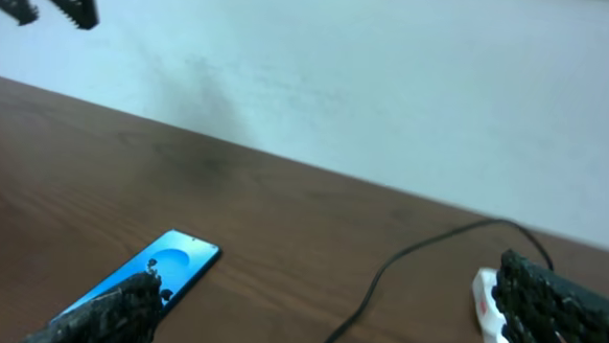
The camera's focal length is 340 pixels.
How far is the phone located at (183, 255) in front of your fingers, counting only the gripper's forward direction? 0.226 m.
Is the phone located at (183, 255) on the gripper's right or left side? I'm going with left.
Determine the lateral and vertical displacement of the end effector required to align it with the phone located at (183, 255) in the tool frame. Shift 0.147 m to the left and 0.167 m down.
